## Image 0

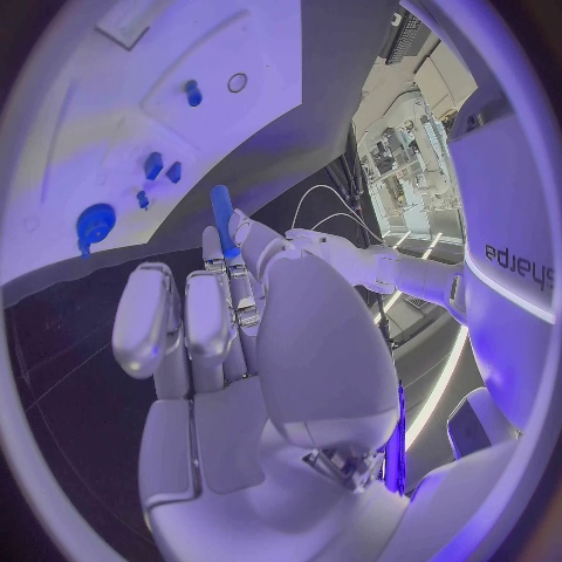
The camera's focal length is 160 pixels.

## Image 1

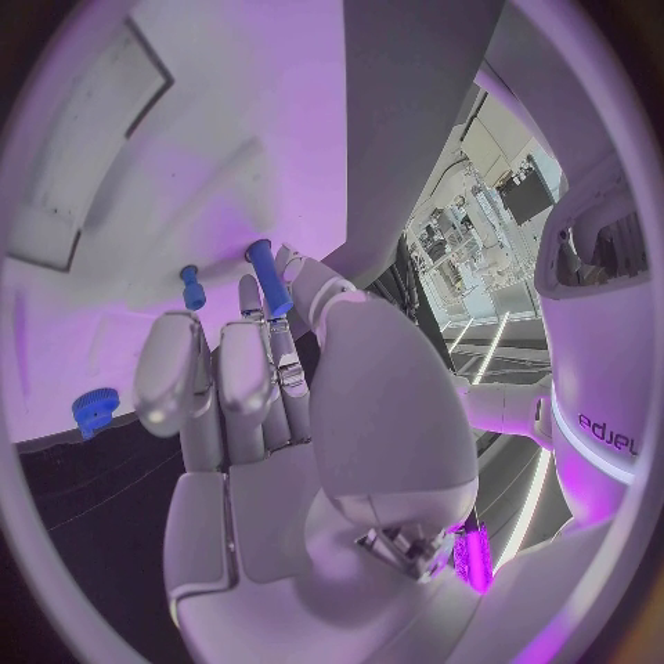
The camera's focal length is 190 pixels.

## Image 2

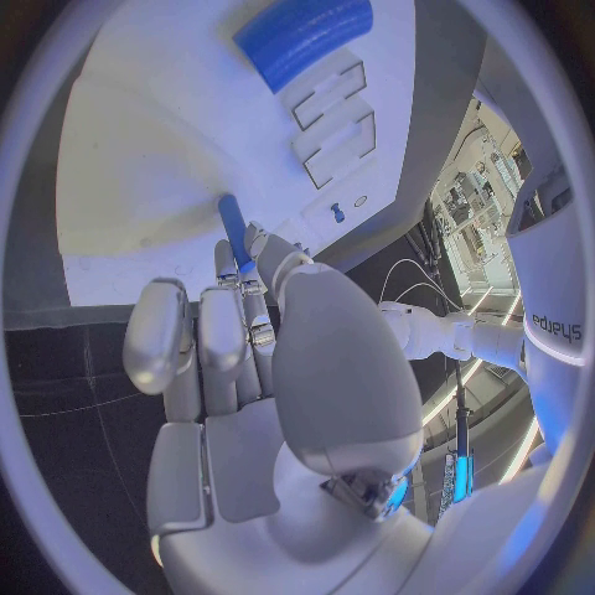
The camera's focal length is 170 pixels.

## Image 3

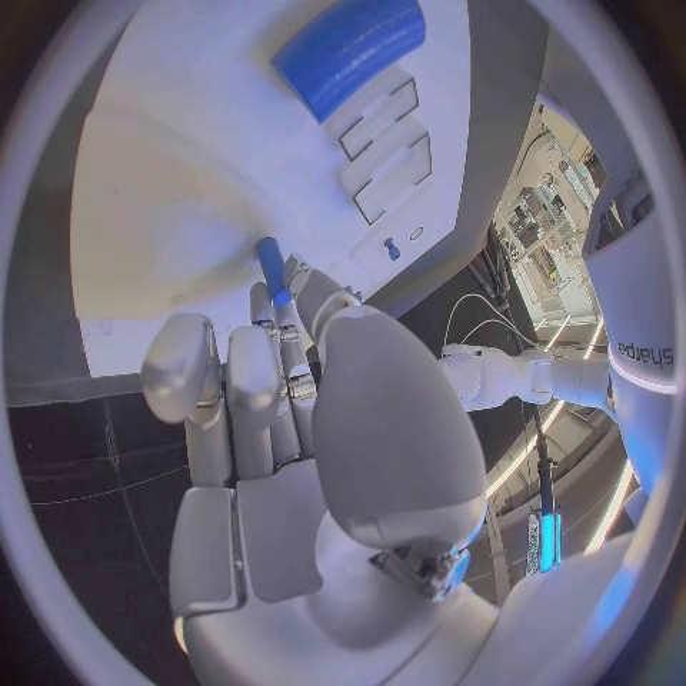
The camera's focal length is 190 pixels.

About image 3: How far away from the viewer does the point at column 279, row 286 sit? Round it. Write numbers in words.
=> Twelve centimetres
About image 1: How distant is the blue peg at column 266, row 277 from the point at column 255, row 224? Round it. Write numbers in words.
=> Three centimetres
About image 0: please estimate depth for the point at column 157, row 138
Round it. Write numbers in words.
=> Twelve centimetres
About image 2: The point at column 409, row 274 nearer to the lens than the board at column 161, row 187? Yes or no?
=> No
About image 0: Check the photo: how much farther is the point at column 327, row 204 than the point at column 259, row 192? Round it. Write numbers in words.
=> Thirteen centimetres
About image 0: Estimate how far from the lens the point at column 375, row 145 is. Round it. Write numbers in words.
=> Two hundred forty-seven centimetres
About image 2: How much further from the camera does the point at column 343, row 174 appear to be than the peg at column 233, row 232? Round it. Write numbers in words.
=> Four centimetres
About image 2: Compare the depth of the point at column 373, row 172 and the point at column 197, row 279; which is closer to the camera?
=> The point at column 373, row 172
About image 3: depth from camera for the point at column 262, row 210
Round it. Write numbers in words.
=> Twelve centimetres
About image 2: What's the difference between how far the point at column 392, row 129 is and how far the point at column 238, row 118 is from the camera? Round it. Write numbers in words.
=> Four centimetres
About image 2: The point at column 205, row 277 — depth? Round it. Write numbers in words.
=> Twenty-three centimetres
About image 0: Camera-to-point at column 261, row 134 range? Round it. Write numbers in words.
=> Twenty-three centimetres
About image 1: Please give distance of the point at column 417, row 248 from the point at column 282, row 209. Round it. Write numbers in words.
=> Three hundred thirty-two centimetres
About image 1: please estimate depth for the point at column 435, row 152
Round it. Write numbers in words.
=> Fifteen centimetres
